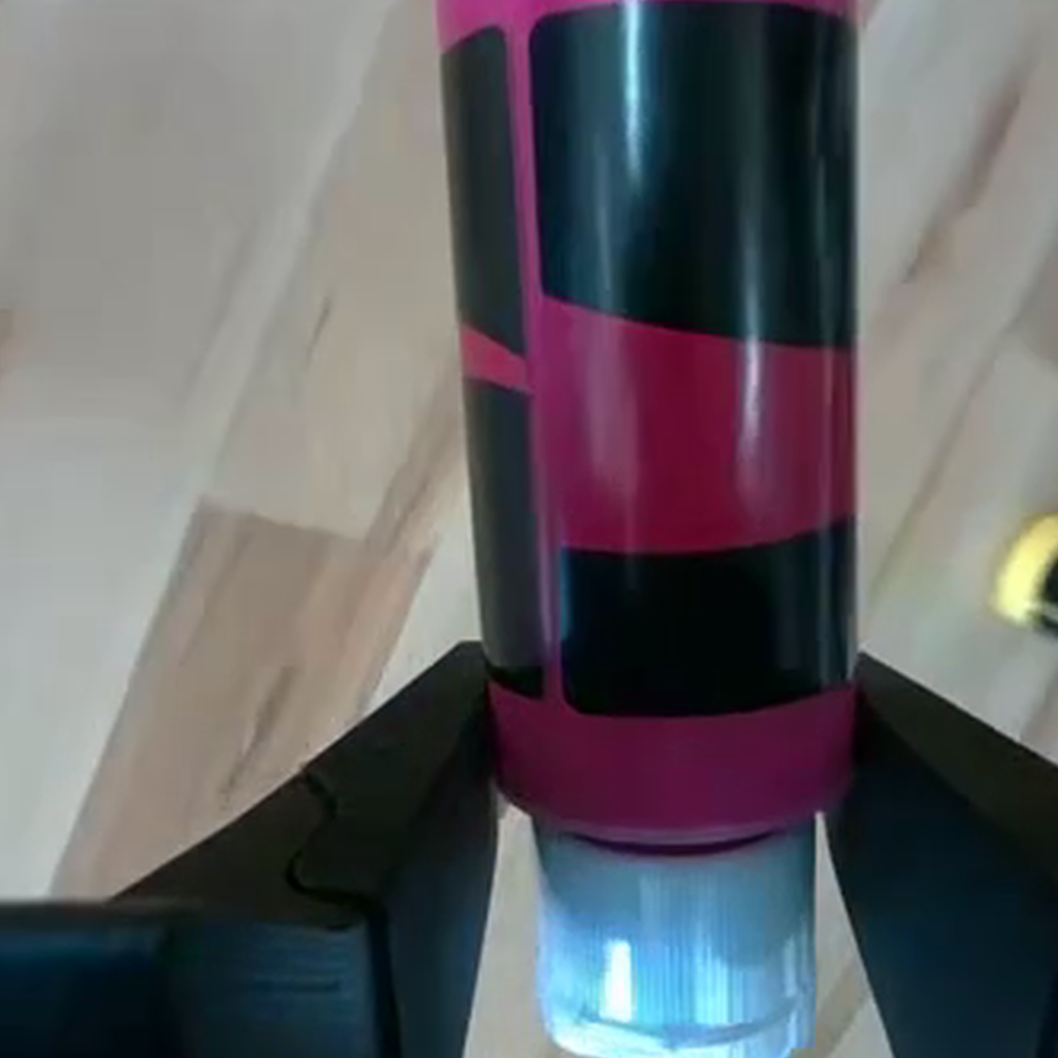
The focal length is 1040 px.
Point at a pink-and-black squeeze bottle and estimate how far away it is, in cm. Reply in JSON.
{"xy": [642, 65], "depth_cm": 7.3}
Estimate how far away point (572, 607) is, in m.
0.082
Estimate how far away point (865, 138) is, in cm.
20.4
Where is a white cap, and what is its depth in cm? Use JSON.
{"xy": [677, 928], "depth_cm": 8.7}
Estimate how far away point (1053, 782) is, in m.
0.076
